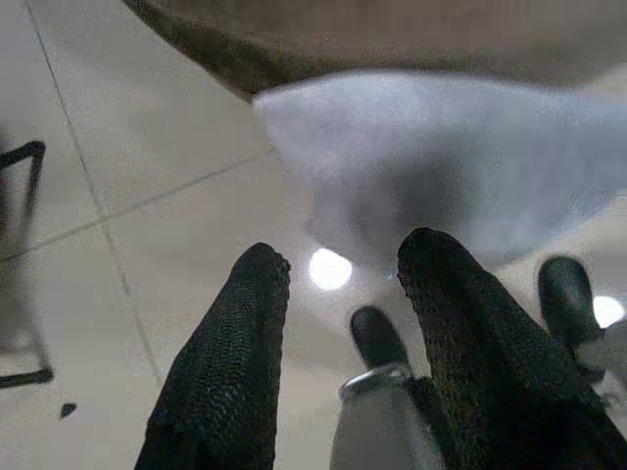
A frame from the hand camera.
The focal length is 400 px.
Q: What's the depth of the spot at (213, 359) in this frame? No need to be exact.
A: 61 millimetres
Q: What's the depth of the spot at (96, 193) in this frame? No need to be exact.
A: 767 millimetres
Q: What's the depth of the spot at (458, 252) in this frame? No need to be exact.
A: 86 millimetres
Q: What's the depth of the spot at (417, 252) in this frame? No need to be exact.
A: 93 millimetres
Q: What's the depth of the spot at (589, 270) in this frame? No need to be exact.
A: 651 millimetres
